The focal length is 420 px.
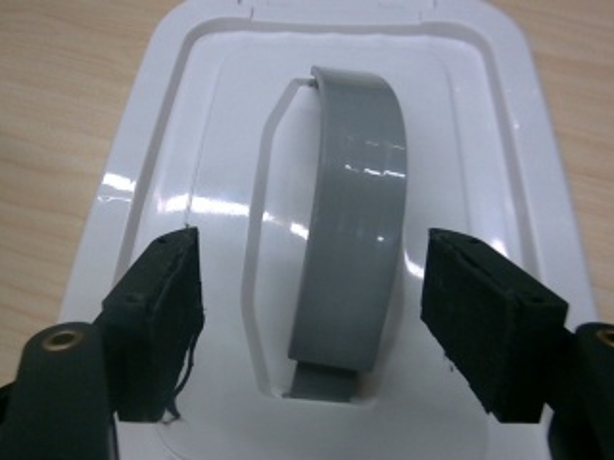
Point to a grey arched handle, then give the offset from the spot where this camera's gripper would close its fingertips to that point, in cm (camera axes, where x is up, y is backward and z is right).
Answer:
(357, 221), offset (0.9, 0.0, 1.3)

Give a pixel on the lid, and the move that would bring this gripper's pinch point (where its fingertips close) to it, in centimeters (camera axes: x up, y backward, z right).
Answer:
(188, 144), offset (4.1, -5.4, -4.9)

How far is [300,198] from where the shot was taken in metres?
0.158

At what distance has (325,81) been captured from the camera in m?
0.137

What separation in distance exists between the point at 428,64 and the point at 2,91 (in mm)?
199

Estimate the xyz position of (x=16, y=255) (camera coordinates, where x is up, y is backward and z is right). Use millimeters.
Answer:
(-10, -151, -111)

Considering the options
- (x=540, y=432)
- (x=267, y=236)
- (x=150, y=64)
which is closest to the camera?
(x=540, y=432)

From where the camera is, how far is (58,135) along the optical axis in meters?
0.176

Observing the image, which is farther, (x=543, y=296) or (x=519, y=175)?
(x=519, y=175)

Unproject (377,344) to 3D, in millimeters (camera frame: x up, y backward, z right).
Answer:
(-31, -114, 19)

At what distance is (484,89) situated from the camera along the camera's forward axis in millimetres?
183

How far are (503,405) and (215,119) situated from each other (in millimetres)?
144

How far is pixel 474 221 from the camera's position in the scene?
155 mm

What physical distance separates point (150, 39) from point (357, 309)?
0.157m

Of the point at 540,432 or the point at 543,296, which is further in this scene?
the point at 540,432

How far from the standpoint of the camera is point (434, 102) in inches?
7.09

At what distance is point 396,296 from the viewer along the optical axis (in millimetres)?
143

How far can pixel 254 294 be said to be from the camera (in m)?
0.144

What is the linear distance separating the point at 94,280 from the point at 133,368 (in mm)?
83
